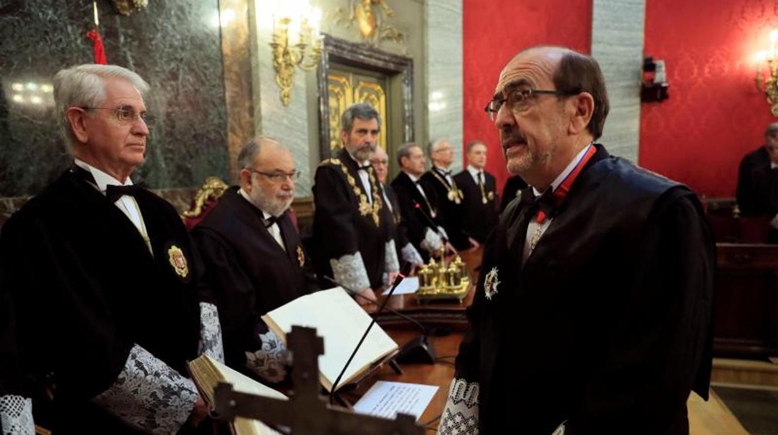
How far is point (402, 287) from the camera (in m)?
3.062
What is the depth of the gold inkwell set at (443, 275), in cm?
271.7
